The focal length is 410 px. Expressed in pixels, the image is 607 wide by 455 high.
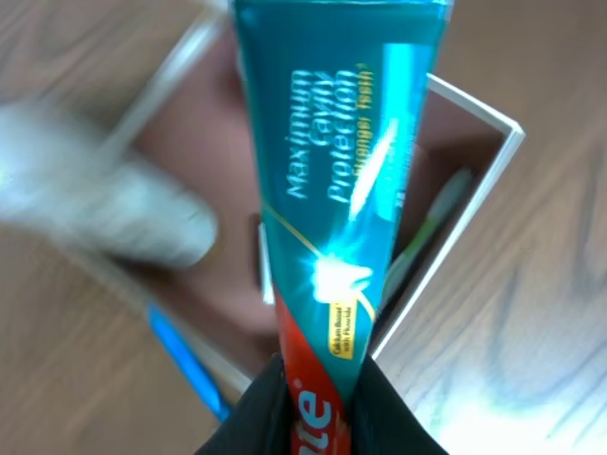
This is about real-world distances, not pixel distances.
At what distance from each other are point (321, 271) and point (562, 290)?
276 millimetres

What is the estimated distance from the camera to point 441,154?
0.949ft

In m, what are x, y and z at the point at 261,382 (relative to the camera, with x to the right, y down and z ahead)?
(-0.008, 0.030, 0.078)

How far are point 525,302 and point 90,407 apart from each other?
323 mm

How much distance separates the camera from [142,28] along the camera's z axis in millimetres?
361

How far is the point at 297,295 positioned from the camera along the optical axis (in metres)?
0.065

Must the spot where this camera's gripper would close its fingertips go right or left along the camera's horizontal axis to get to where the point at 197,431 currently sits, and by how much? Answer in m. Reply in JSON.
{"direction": "left", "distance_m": 0.076}

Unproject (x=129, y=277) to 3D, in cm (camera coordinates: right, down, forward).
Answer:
(-12.9, 3.7, 30.6)

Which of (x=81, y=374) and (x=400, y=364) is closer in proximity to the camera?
(x=400, y=364)

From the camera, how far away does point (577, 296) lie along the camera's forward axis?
0.895 feet

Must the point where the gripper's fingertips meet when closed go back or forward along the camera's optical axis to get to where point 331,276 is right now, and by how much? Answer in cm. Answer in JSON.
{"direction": "back", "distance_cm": 3.2}

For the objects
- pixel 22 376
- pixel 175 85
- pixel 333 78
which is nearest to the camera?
pixel 333 78

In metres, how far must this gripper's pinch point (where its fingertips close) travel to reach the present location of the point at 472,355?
0.220

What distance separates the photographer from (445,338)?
0.280 m

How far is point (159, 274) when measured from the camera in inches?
12.06

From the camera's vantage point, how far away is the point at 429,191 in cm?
29.6

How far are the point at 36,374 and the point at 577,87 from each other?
463 mm

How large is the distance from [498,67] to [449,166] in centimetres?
9.0

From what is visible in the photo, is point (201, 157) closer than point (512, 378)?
No

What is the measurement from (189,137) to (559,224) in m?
0.275

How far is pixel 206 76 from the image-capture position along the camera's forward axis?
0.287 meters

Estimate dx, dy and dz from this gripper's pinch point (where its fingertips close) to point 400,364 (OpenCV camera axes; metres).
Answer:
(0.066, 0.061, 0.186)

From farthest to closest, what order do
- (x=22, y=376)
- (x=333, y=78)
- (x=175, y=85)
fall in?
1. (x=22, y=376)
2. (x=175, y=85)
3. (x=333, y=78)

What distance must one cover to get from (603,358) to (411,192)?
0.167 metres

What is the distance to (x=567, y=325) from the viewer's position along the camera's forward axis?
10.65 inches

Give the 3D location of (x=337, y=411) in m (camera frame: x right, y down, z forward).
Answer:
(0.006, 0.032, 0.071)

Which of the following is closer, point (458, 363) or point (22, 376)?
point (458, 363)
